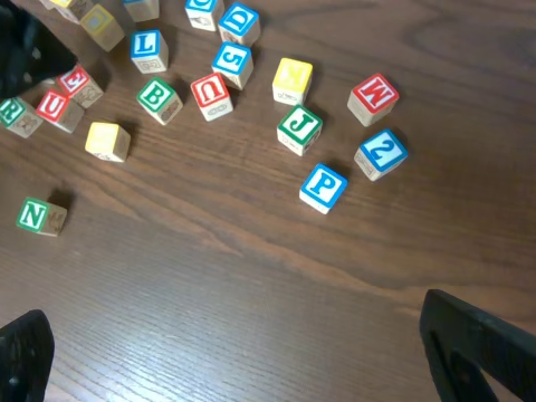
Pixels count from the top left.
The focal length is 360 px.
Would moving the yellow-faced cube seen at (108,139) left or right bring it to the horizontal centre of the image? Right
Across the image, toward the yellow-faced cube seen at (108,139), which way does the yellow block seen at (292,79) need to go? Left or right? Left
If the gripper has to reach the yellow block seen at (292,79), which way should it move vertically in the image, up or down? Up
